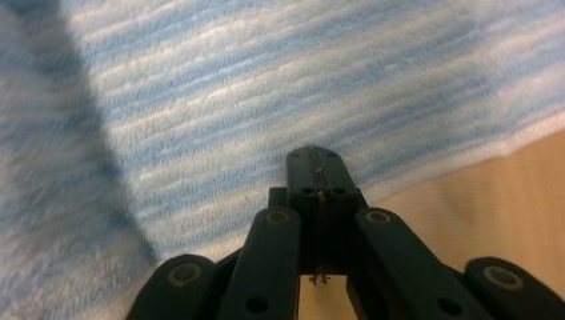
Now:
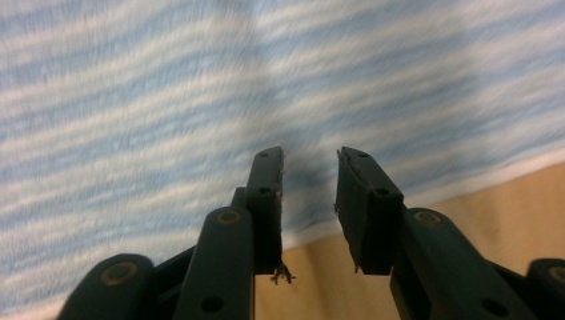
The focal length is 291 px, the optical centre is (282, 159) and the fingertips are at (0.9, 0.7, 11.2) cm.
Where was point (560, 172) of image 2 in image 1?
[561, 141]
